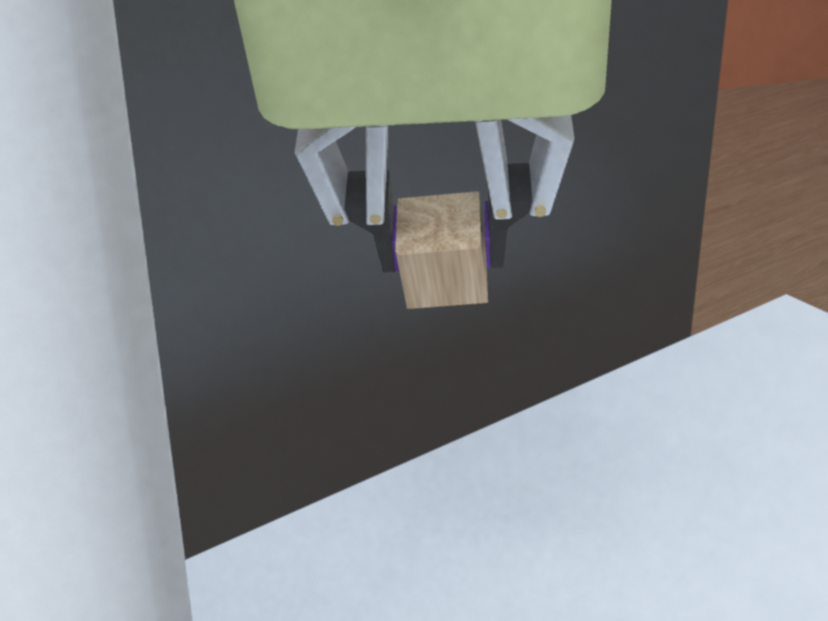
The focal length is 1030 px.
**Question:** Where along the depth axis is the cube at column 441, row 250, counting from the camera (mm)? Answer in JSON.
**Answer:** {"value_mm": 413}

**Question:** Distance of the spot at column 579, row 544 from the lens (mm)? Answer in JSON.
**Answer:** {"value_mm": 636}

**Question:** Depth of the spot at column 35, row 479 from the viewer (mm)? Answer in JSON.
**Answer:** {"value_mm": 138}

